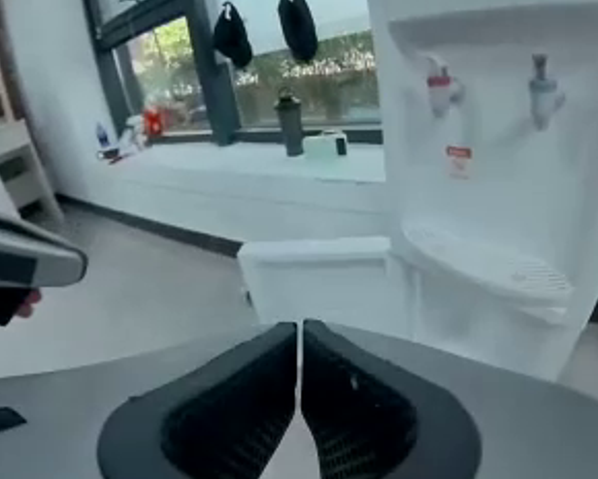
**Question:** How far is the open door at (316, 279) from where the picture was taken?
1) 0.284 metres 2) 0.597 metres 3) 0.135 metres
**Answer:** 2) 0.597 metres

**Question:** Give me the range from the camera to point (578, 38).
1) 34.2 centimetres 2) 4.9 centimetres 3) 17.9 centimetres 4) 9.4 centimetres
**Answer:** 3) 17.9 centimetres

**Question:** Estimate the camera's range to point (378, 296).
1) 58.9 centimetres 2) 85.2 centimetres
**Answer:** 1) 58.9 centimetres

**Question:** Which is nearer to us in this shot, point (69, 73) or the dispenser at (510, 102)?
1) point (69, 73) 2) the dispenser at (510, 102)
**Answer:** 2) the dispenser at (510, 102)

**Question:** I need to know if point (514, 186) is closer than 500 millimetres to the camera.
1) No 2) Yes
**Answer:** 2) Yes

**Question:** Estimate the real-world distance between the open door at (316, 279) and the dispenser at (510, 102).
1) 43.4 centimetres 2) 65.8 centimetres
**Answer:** 1) 43.4 centimetres

